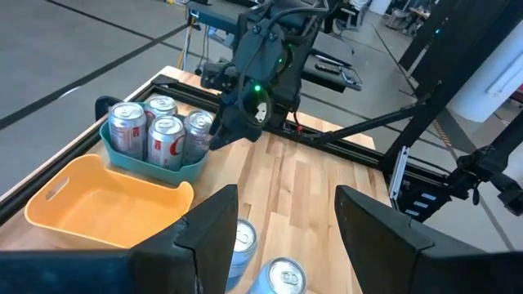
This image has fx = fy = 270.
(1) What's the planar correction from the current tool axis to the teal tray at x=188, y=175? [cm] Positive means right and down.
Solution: -15.9, 16.8
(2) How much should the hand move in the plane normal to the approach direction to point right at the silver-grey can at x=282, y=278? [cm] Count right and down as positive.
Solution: 1.3, 21.6
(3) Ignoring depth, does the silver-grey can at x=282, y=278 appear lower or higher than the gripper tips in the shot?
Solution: lower
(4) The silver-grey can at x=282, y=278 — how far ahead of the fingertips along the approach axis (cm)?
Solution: 16.5
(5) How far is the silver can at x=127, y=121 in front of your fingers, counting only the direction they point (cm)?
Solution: 36.2
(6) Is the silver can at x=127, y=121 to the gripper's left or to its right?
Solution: left
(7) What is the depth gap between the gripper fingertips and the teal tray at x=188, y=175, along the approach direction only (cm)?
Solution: 37.3
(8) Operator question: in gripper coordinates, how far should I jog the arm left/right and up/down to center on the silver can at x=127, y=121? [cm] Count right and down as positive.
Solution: -25.4, 5.8
